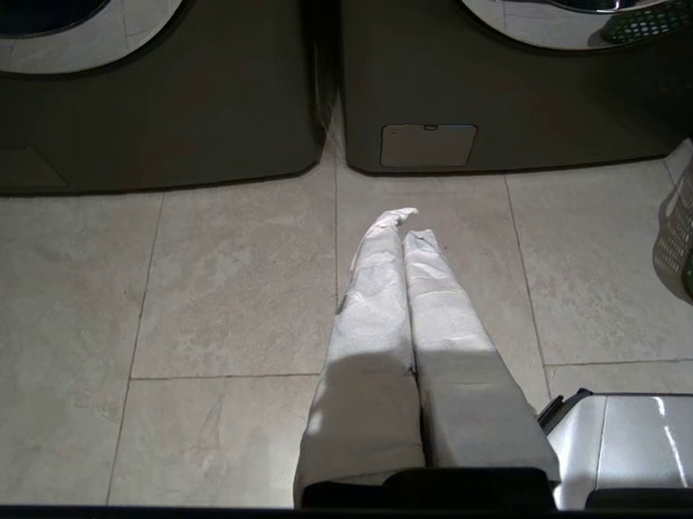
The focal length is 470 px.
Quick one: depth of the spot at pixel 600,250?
84.0 cm

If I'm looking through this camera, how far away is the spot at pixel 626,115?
79.3 cm

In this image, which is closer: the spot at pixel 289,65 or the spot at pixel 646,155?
The spot at pixel 289,65

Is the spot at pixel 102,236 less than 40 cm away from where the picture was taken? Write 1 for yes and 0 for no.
0

